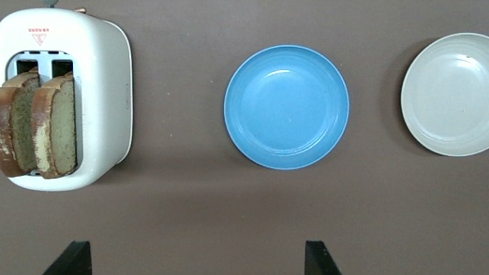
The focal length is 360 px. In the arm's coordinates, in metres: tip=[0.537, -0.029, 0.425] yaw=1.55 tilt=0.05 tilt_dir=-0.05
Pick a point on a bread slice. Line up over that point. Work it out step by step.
Bread slice: at (53, 108)
Where the gripper would land: (216, 112)
Gap right in the image ≈ -0.165 m
Gap up in the image ≈ 0.038 m
Image right, in the arm's axes = (cos(yaw), sin(yaw)) = (cos(1.55), sin(1.55)) = (0.021, 1.000)
Image up, in the arm's axes = (-sin(yaw), cos(yaw)) = (-1.000, 0.021)
Move = gap right × image right + gap up × image up = -0.165 × (0.021, 1.000) + 0.038 × (-1.000, 0.021) = (-0.041, -0.164) m
Goal = tip + move = (0.537, -0.029) + (-0.041, -0.164) = (0.496, -0.193) m
Length of the move = √((-0.041)² + (-0.164)²) = 0.169 m
Already lined up (within 0.02 m)? 0.169 ≥ 0.02, so no
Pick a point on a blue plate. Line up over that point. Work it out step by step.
Blue plate: at (287, 108)
Where the gripper would land: (216, 112)
Gap right in the image ≈ 0.115 m
Gap up in the image ≈ 0.004 m
Image right, in the arm's axes = (cos(yaw), sin(yaw)) = (cos(1.55), sin(1.55)) = (0.021, 1.000)
Image up, in the arm's axes = (-sin(yaw), cos(yaw)) = (-1.000, 0.021)
Move = gap right × image right + gap up × image up = 0.115 × (0.021, 1.000) + 0.004 × (-1.000, 0.021) = (-0.002, 0.115) m
Goal = tip + move = (0.537, -0.029) + (-0.002, 0.115) = (0.535, 0.086) m
Length of the move = √((-0.002)² + 0.115²) = 0.115 m
Already lined up (within 0.02 m)? 0.115 ≥ 0.02, so no
